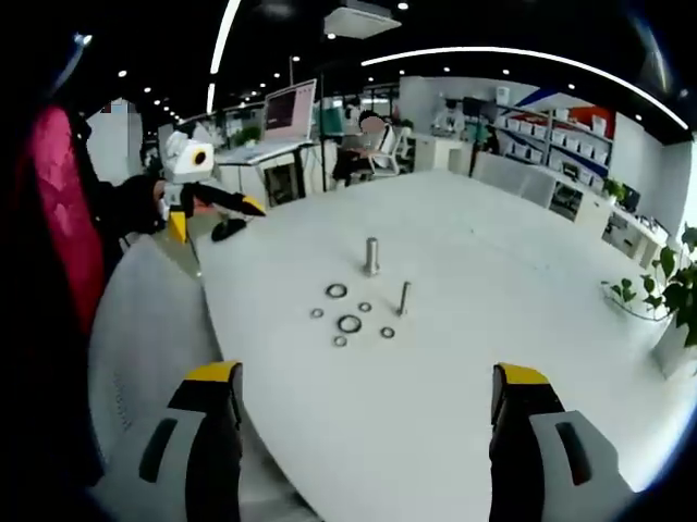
* **farther from camera (point (265, 235) vs point (355, 141)):** Point (355, 141)
* **d(point (355, 141), point (244, 115)):** 104.1 in
* **point (524, 241) camera depth:** 19.9 in
* **nearer to lens (point (334, 218) / point (244, 115)):** Point (334, 218)
* **nearer to lens (point (195, 349) / point (449, 83)):** Point (195, 349)
